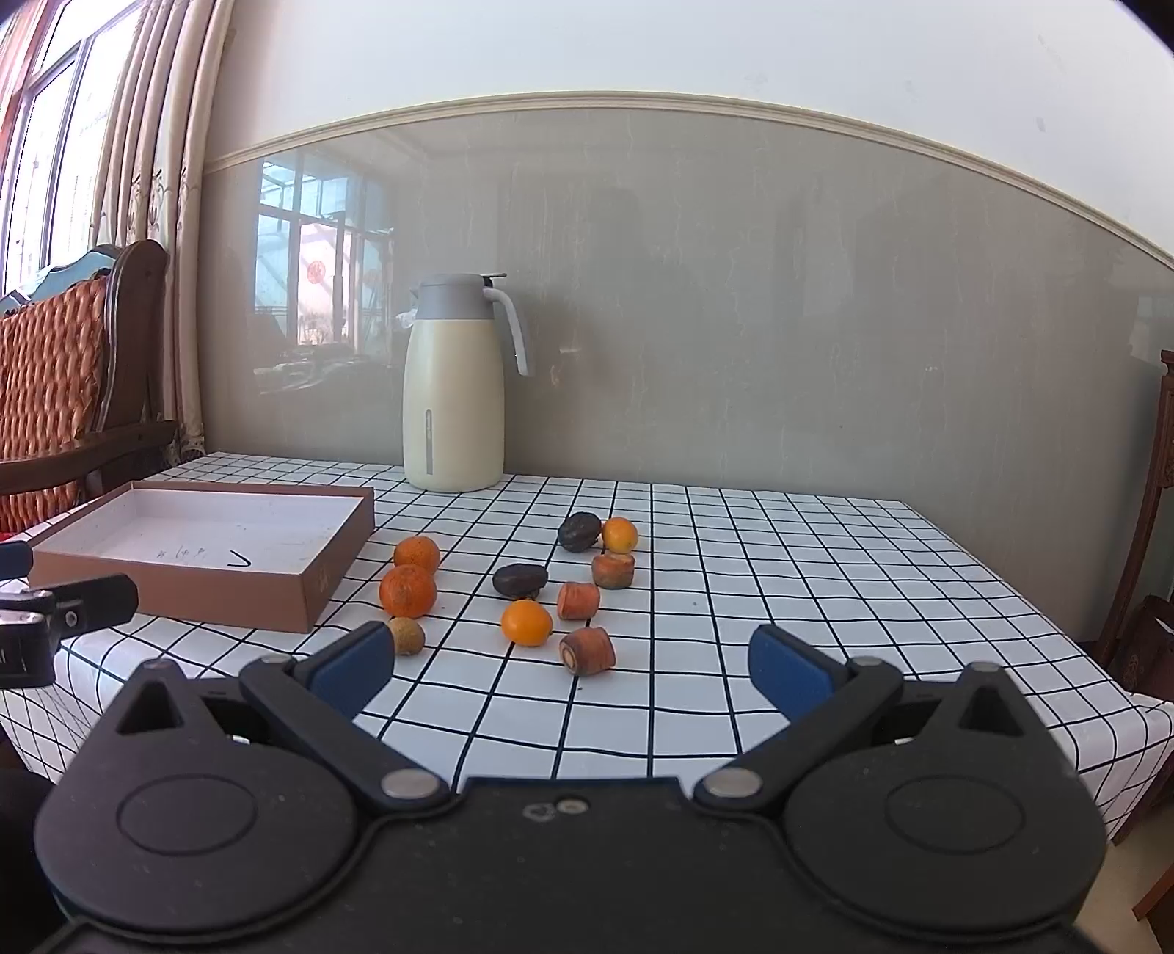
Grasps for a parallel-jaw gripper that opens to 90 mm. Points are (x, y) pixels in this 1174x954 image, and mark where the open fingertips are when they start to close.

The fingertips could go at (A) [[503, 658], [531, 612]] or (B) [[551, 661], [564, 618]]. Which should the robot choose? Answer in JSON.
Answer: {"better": "A", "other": "slips"}

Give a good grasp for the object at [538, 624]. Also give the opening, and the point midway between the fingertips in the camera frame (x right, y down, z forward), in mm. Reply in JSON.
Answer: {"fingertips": [[484, 630], [570, 638]], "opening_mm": 59, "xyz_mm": [-30, 93, 364]}

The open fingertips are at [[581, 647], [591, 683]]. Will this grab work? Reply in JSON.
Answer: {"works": true}

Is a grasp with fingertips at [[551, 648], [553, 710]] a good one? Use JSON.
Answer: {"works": false, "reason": "slips"}

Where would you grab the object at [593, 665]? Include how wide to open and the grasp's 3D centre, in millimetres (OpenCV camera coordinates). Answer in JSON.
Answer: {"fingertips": [[530, 663], [638, 658]], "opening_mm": 70, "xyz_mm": [9, 104, 334]}

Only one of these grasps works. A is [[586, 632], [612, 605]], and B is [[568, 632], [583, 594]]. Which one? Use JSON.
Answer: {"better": "B", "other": "slips"}

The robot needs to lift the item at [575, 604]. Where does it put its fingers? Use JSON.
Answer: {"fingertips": [[531, 602], [628, 613]]}

